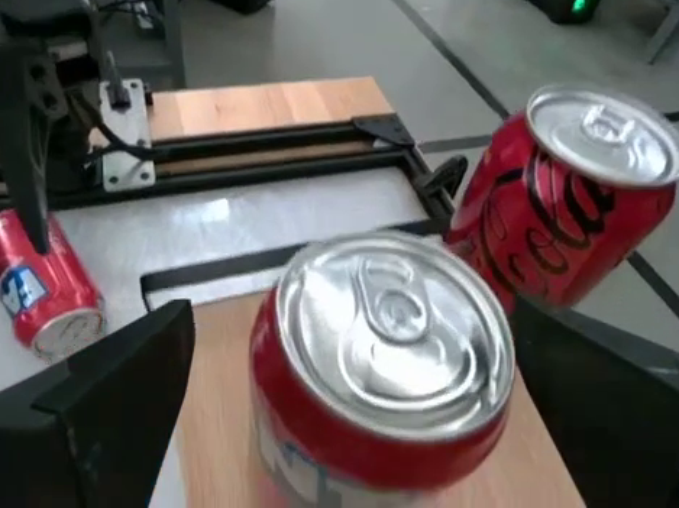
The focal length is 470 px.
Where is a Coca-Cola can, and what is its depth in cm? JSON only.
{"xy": [575, 190], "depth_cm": 15.1}
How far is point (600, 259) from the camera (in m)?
0.165
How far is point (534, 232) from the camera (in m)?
0.165
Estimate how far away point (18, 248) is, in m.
0.350
